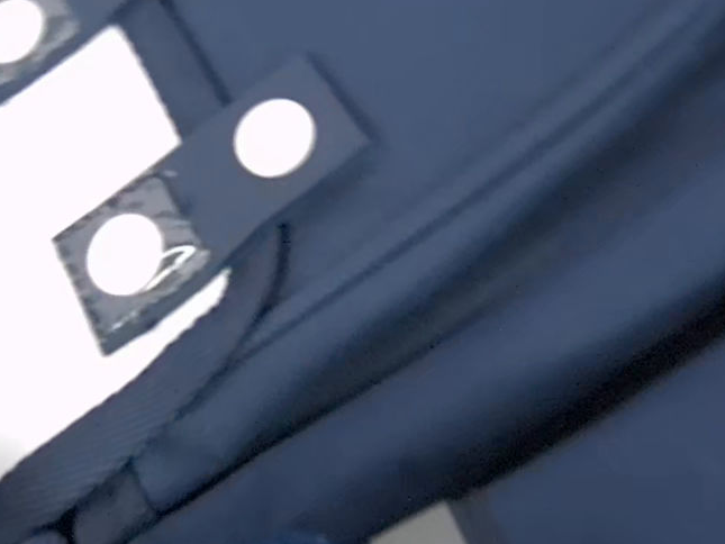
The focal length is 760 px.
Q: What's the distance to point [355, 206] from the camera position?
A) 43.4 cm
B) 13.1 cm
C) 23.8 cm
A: B
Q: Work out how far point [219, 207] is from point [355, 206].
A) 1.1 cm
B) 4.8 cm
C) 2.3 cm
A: C
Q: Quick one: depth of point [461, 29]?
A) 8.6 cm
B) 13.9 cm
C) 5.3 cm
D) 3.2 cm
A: B
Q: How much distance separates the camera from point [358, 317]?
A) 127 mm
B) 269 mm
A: A
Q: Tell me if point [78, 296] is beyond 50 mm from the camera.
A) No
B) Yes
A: B
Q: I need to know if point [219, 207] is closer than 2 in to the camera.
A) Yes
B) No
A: B
